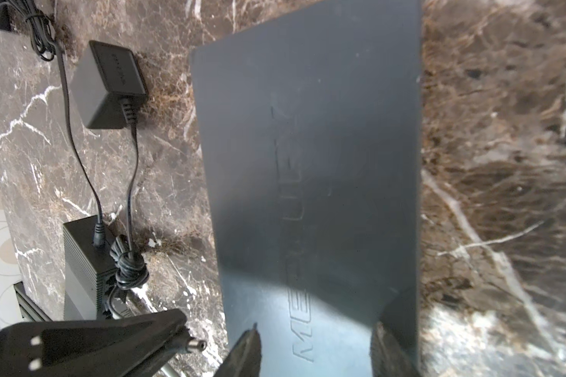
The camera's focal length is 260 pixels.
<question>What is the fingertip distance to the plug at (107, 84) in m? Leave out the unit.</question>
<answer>0.190</answer>
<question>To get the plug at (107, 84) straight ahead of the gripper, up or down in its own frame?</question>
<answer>up</answer>
